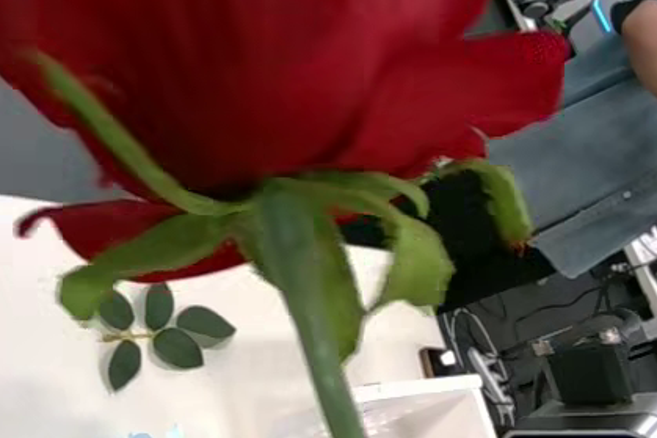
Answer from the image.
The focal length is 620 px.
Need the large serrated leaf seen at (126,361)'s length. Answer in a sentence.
Physically, the large serrated leaf seen at (126,361) is about 1.5 inches in length.
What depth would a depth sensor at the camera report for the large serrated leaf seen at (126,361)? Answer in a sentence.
Seen from the camera, the large serrated leaf seen at (126,361) lies at a depth of 20.7 inches.
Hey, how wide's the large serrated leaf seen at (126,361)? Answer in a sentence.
The width across the large serrated leaf seen at (126,361) works out to 1.0 inches.
